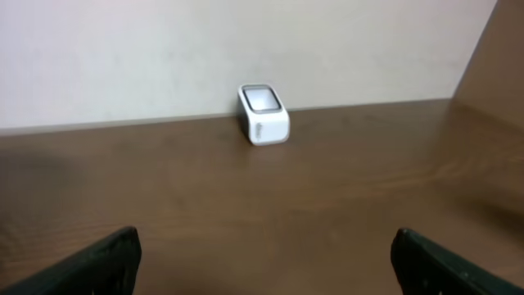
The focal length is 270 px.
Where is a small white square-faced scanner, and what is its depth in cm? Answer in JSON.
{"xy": [263, 113], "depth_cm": 53.7}
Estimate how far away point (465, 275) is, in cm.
6.1
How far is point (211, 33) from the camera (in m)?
0.559
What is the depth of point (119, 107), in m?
0.570
